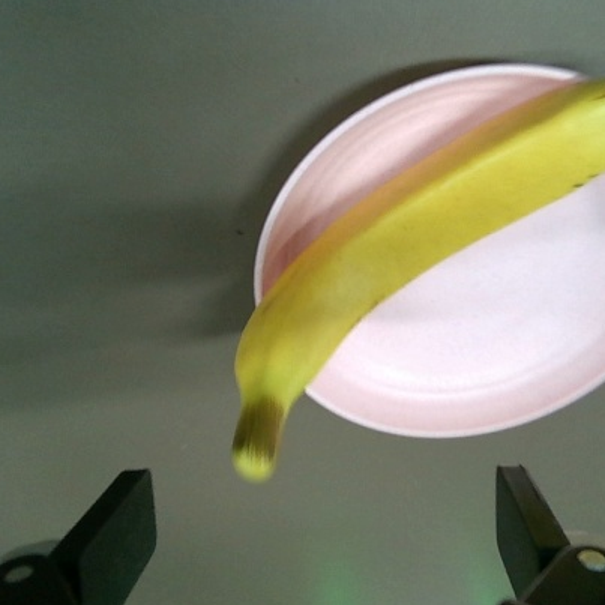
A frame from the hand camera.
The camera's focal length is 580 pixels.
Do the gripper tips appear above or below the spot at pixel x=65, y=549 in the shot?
above
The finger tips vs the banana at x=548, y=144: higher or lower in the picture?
lower
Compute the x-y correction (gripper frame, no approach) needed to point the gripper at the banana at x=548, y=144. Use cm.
right: 7.4 / up: 9.7
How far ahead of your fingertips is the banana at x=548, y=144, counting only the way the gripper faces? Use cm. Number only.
4.3
